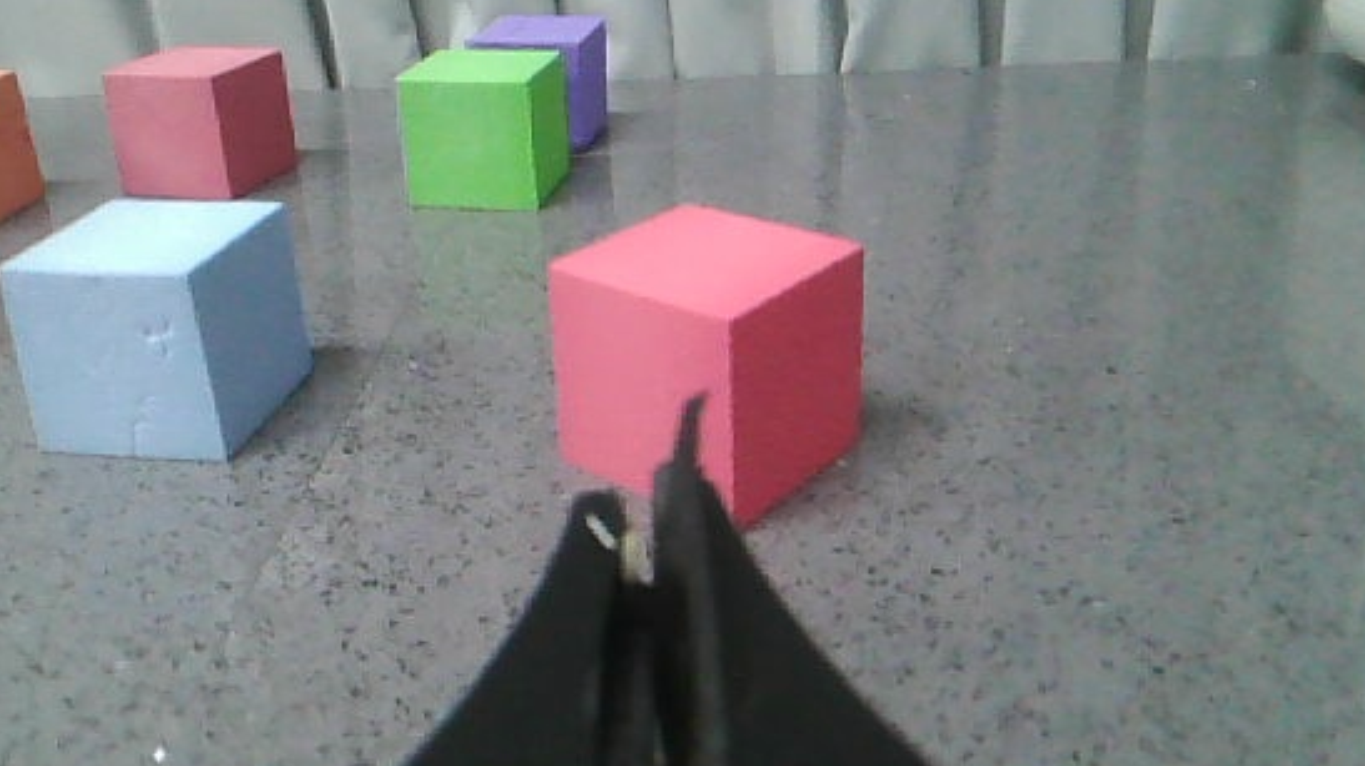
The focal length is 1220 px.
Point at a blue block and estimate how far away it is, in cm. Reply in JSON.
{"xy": [153, 313], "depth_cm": 34.4}
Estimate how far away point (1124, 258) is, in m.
0.456
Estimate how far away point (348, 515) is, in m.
0.326
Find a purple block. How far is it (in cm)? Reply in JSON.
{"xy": [575, 36], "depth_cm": 61.4}
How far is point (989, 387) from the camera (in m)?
0.369
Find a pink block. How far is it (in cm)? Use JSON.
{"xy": [724, 305], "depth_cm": 29.3}
